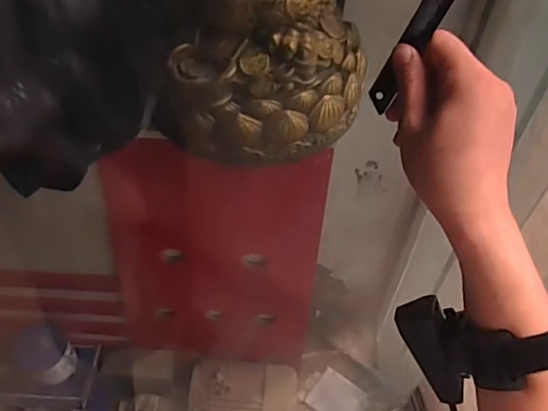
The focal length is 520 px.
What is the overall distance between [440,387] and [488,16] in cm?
60.0

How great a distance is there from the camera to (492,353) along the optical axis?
0.32 meters

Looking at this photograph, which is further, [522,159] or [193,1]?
[522,159]

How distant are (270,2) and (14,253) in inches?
75.79

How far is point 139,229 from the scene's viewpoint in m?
1.60

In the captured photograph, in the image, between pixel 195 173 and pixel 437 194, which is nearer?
pixel 437 194

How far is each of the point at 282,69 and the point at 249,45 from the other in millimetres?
51

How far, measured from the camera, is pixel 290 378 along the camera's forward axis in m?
1.46

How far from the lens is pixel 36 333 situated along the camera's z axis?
124.3 cm

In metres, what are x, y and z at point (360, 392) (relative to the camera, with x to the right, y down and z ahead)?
(0.253, 0.546, 1.554)

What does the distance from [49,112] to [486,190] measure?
0.43 metres

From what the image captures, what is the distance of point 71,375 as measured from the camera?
1.34m

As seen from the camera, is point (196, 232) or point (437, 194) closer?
point (437, 194)

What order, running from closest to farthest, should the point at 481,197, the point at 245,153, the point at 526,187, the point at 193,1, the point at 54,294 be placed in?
the point at 481,197 → the point at 193,1 → the point at 245,153 → the point at 526,187 → the point at 54,294

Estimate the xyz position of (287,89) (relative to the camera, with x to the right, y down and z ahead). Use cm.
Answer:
(1.7, -14.6, 65.5)

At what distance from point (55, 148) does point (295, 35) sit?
1.012ft

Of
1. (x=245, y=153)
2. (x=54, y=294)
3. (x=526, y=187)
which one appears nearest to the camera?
(x=245, y=153)

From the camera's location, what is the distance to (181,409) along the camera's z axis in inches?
60.66

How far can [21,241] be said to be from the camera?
2.13 meters

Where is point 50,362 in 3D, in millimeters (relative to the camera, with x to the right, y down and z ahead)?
(-544, 381, 1281)

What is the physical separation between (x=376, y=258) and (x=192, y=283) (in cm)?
54.6

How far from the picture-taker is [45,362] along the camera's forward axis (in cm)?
127.7

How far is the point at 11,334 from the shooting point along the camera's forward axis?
1.58m
